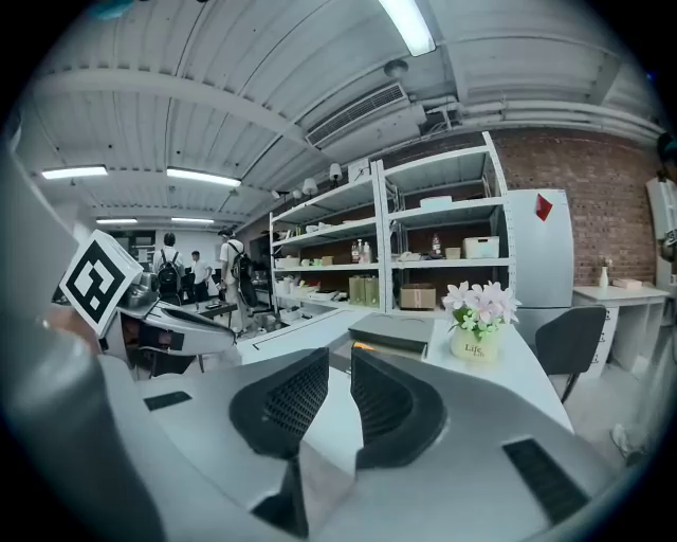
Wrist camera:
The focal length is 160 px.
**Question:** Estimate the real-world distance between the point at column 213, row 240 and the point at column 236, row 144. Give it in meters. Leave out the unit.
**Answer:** 4.6

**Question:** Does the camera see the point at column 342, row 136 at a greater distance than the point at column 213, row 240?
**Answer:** nope

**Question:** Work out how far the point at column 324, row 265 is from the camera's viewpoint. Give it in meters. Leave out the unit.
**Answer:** 1.8

